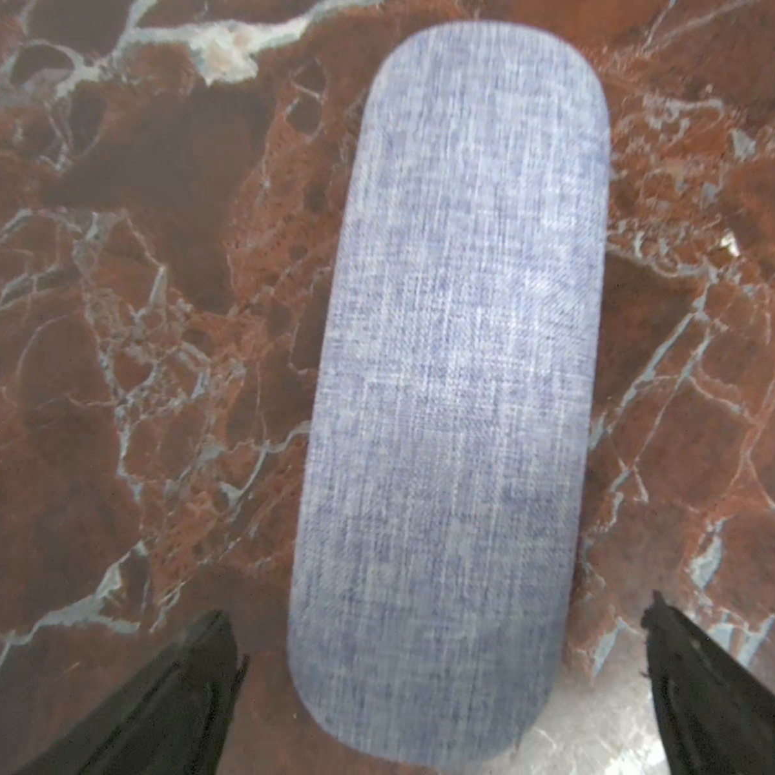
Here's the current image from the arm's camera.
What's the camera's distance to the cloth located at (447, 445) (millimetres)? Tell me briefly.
Roughly 89 mm from the viewpoint.
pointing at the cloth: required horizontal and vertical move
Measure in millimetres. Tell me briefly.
2 mm right and 38 mm up in the gripper frame.
